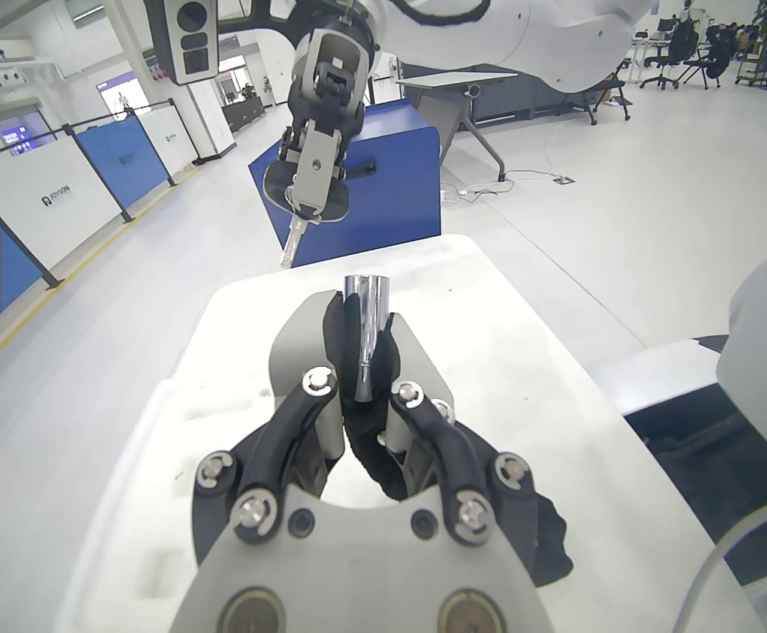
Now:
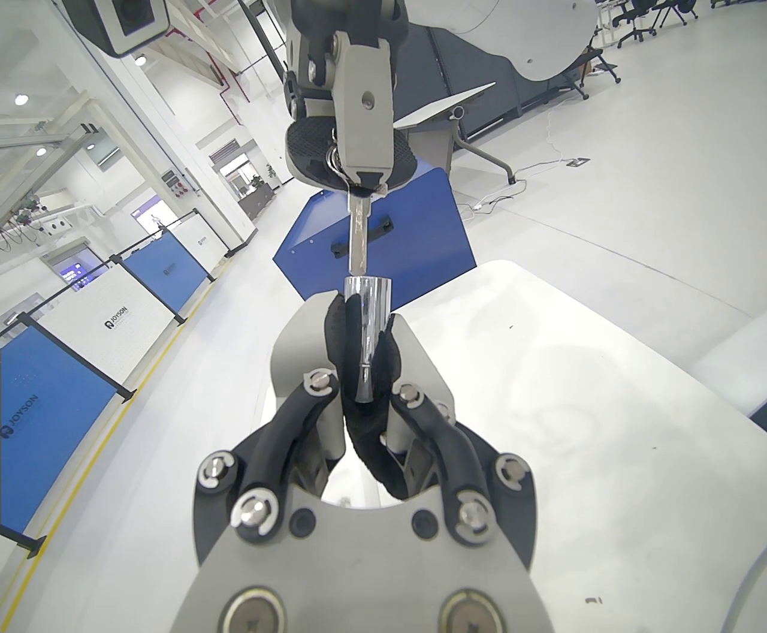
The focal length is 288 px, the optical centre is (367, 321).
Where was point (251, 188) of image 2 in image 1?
[240, 97]
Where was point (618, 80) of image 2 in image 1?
[627, 118]
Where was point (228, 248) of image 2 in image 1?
[198, 155]
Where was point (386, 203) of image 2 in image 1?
[374, 146]
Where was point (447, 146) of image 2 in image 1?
[453, 121]
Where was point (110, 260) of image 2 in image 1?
[62, 129]
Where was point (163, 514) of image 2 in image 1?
[75, 407]
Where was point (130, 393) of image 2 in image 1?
[57, 282]
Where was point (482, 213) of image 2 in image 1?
[465, 200]
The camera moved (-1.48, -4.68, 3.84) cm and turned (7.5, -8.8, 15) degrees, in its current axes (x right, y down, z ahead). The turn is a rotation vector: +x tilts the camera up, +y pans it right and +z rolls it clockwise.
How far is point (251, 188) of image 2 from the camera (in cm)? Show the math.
Match in image 1: (240, 97)
Lens distortion: too large to triangulate
Depth ≈ 673.5 cm
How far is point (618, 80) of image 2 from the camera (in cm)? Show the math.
Match in image 1: (627, 118)
Lens distortion: too large to triangulate
Depth ≈ 296.4 cm
